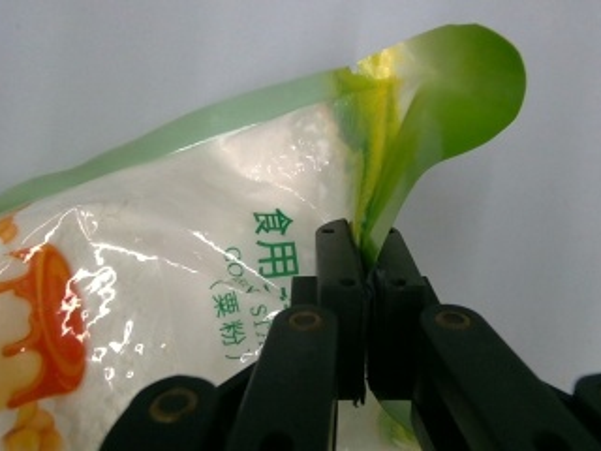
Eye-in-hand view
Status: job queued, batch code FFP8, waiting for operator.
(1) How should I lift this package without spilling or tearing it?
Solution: Grip it gently and support it from below.
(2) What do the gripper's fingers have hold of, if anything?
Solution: The gripper is pinching a plastic bag near its green-edged end.
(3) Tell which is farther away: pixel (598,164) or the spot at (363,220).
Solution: Pixel (598,164)
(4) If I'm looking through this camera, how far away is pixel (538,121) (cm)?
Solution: 15.1 cm
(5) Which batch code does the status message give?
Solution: The batch code is FFP8.
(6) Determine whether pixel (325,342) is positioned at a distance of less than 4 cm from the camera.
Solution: No
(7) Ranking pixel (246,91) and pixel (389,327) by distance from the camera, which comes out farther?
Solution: Pixel (246,91)
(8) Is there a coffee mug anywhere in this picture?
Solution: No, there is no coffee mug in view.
